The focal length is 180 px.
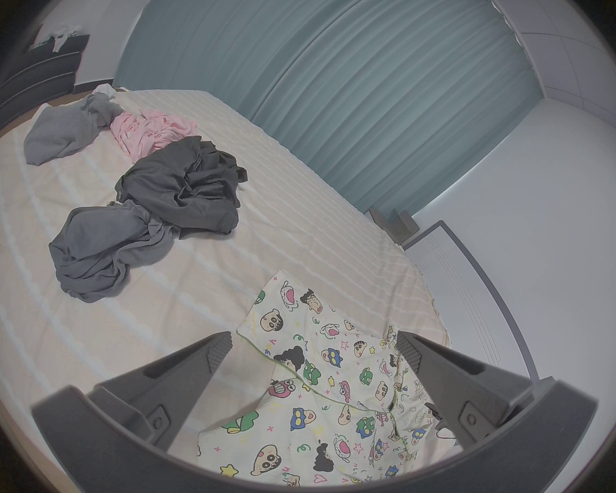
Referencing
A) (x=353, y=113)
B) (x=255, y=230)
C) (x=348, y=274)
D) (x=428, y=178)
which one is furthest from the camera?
(x=428, y=178)

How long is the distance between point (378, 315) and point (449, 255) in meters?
0.923

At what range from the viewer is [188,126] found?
40.5 cm

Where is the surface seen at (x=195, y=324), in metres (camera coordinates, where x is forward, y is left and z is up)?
(0.218, 0.166, -0.114)

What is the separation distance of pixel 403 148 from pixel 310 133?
77.0 centimetres

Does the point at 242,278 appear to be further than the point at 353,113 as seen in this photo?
No

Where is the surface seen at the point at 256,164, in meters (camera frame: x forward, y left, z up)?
(0.647, 0.205, 0.326)

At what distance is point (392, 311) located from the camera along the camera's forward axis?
614mm

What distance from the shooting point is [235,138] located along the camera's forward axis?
0.661 meters

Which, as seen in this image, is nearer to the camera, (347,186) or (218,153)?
(218,153)

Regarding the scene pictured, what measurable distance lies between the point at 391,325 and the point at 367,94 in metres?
1.466

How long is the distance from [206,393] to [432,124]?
1.857 m

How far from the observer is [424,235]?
131.3 centimetres

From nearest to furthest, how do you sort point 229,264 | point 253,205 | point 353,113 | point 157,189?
point 157,189, point 229,264, point 253,205, point 353,113

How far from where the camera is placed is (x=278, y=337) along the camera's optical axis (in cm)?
28.9

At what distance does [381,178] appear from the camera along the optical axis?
142.0 cm

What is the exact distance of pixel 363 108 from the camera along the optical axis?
106.7cm

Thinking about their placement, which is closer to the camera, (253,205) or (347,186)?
(253,205)

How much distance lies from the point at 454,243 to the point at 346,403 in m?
1.308

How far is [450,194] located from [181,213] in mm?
1898

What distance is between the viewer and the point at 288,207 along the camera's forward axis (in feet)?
1.990

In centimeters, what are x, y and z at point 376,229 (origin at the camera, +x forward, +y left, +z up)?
(118.9, -48.1, 11.9)

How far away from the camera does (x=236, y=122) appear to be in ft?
2.589
